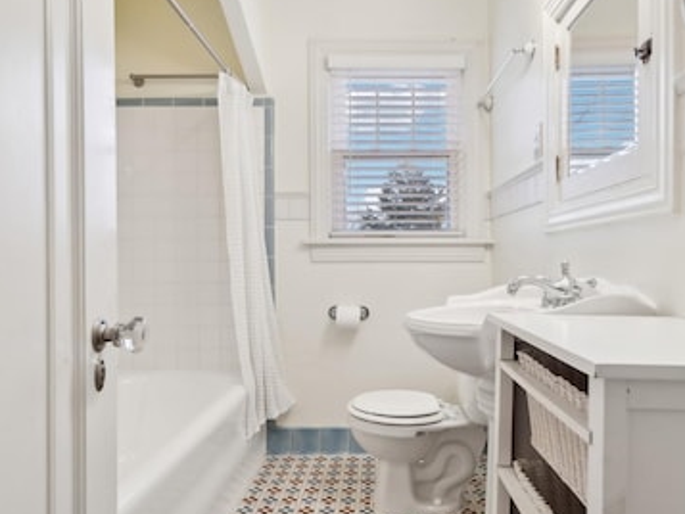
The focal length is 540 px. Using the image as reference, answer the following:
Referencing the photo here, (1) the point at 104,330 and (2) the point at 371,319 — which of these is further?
(2) the point at 371,319

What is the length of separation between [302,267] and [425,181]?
735mm

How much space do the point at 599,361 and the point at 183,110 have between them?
8.06 ft

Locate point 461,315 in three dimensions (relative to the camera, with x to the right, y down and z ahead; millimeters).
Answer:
(321, 155, 1412)

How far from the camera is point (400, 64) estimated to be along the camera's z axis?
2.59 m

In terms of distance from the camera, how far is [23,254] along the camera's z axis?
2.24 feet

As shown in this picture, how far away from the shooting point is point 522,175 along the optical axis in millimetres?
2046

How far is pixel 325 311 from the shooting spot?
104 inches

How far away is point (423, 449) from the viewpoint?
191cm

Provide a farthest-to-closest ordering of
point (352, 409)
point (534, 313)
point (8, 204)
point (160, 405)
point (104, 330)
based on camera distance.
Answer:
point (160, 405) → point (352, 409) → point (534, 313) → point (104, 330) → point (8, 204)

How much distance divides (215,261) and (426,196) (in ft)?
3.47

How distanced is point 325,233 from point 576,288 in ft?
4.86

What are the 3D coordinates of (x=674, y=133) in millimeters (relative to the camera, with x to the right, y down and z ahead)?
(702, -261, 1075)

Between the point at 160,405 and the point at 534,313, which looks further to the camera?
the point at 160,405

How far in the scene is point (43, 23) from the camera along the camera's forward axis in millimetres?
723

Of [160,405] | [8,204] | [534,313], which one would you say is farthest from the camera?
[160,405]

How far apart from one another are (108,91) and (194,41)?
6.35 ft

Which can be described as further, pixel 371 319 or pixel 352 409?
pixel 371 319

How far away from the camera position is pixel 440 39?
2598 millimetres

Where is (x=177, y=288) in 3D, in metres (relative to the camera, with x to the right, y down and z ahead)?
(-0.76, 0.15, 2.64)

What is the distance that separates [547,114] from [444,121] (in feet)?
2.95

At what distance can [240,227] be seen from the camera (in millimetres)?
2334

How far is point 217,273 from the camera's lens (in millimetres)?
2615
